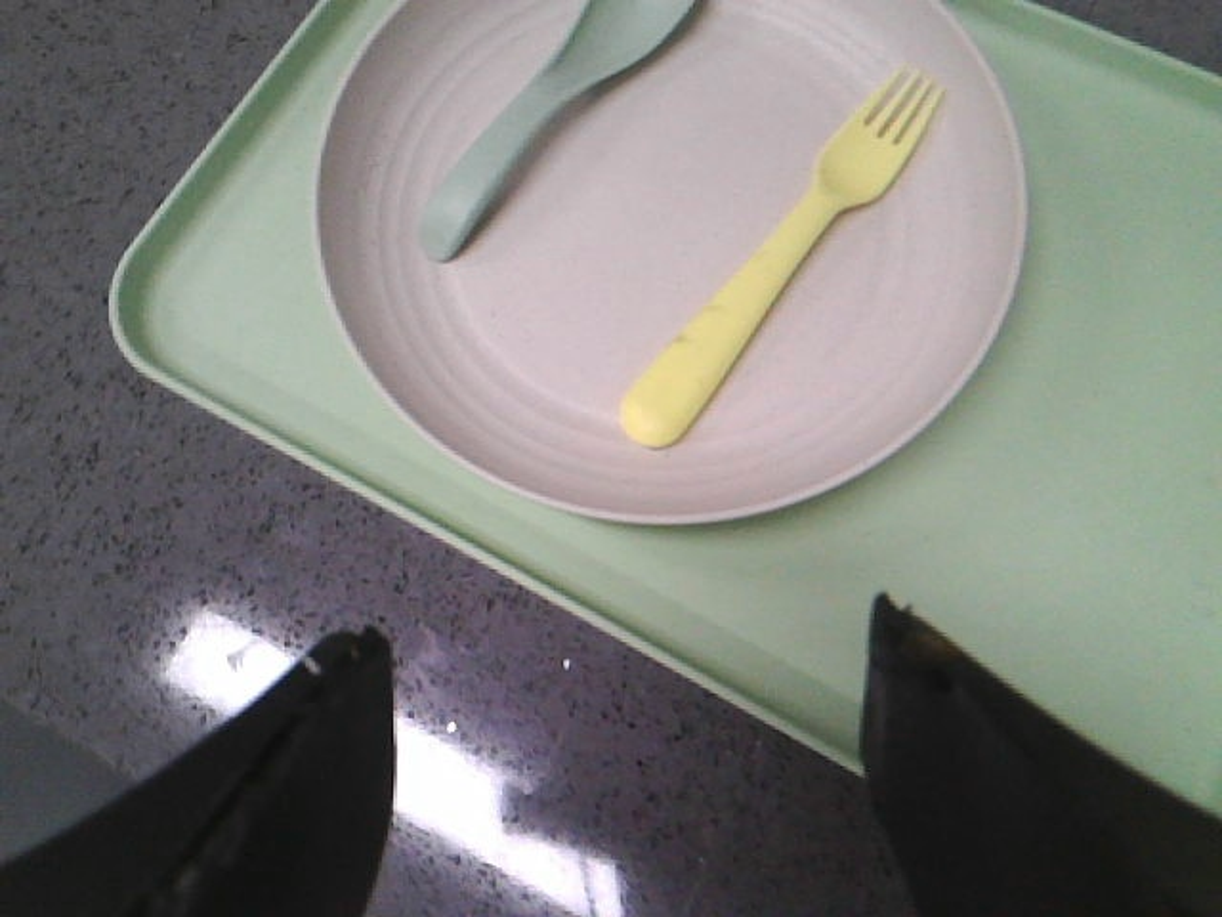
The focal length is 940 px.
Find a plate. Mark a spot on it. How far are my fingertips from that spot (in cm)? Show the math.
Where the fingertips would meet: at (628, 694), depth ≈ 11.7 cm
Plate: at (518, 402), depth ≈ 30.6 cm
Forward = object depth - fingertip depth = 30.6 - 11.7 = 18.9 cm
Right of the fingertips ≈ -3.1 cm
Down from the fingertips ≈ -4.3 cm
Total distance = √(forward² + right² + down²) = √(18.9² + (-3.1)² + (-4.3)²) = 19.6 cm
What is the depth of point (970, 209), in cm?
30.4
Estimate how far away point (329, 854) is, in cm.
9.5
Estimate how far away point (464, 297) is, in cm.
31.8
